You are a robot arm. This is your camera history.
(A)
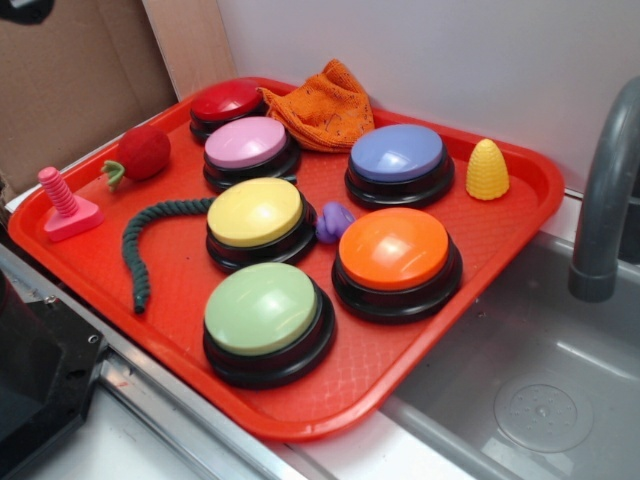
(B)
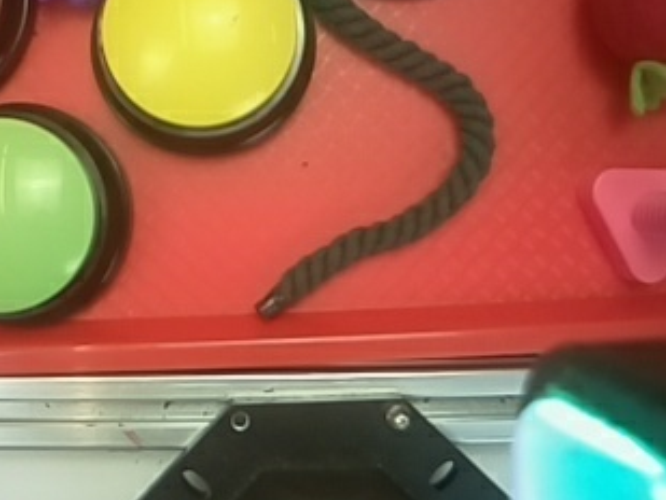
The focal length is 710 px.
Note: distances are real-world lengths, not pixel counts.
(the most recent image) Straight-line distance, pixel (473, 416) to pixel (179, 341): 4.7 inches.
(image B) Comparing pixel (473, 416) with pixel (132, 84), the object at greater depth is pixel (473, 416).
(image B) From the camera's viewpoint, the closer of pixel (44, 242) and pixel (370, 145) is pixel (44, 242).
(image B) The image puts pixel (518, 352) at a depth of 11.4 inches.
